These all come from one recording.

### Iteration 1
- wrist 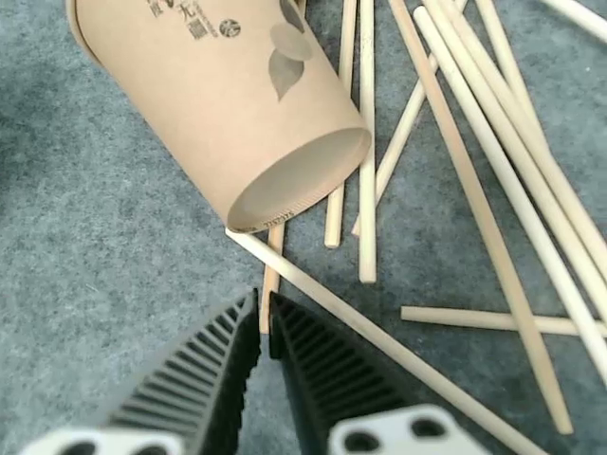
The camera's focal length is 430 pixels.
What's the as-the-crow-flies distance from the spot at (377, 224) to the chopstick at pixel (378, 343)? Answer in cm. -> approx. 3.8 centimeters
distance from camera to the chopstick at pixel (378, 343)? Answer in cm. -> approx. 12.8 centimeters
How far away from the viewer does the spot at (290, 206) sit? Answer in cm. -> approx. 13.2 centimeters

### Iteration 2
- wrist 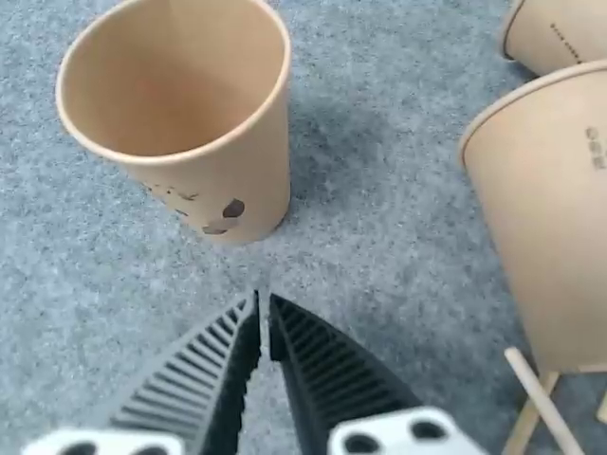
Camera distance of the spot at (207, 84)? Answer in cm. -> approx. 15.9 centimeters
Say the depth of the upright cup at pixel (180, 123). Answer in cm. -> approx. 17.1 centimeters
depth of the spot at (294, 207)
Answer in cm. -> approx. 17.7 centimeters

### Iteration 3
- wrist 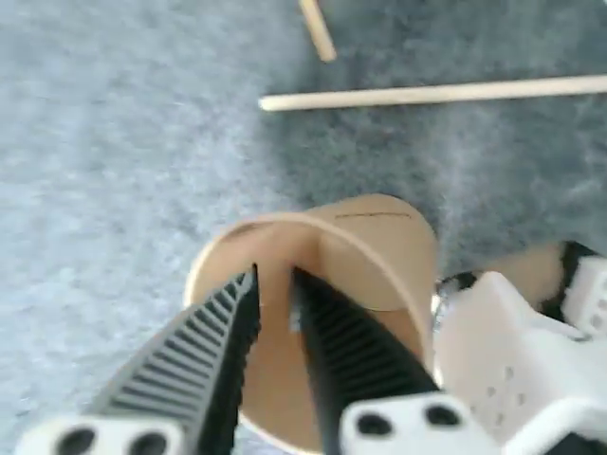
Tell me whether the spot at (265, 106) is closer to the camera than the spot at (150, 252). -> yes
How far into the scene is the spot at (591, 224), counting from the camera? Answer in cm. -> approx. 17.6 centimeters

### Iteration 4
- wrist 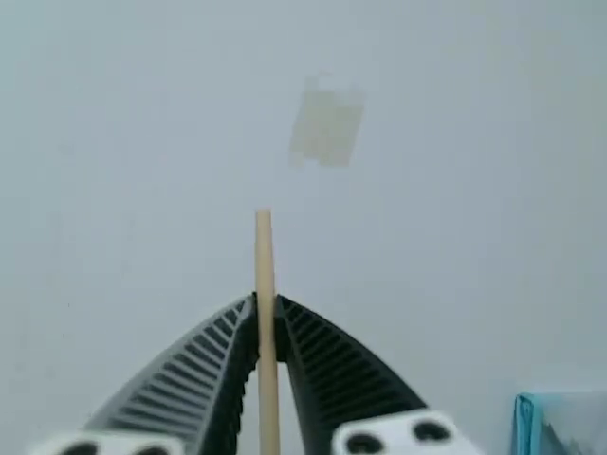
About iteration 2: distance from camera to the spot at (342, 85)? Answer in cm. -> approx. 19.7 centimeters
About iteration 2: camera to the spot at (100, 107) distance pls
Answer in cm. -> approx. 13.1 centimeters
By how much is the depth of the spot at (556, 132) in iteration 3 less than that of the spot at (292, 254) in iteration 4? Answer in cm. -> 18.9 centimeters
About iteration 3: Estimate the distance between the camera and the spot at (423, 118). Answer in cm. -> approx. 17.0 centimeters
